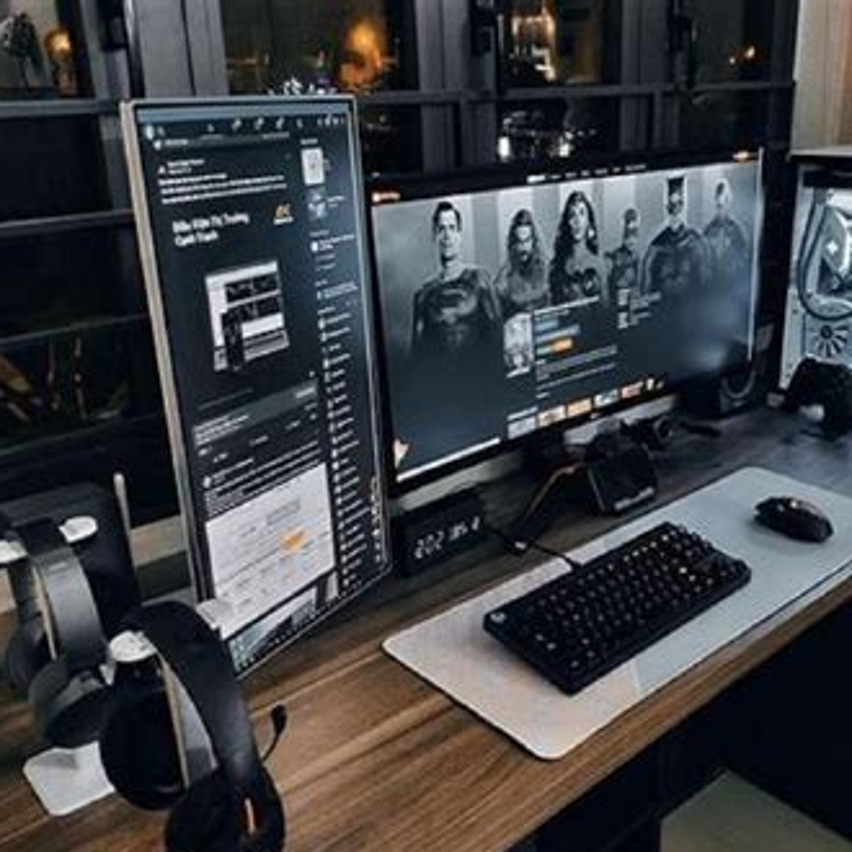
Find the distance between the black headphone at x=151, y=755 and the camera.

~1.46 m

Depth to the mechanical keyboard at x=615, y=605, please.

~1.80 m

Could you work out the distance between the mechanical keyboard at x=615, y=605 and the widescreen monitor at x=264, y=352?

~0.49 m

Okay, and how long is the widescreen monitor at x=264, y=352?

~0.55 m

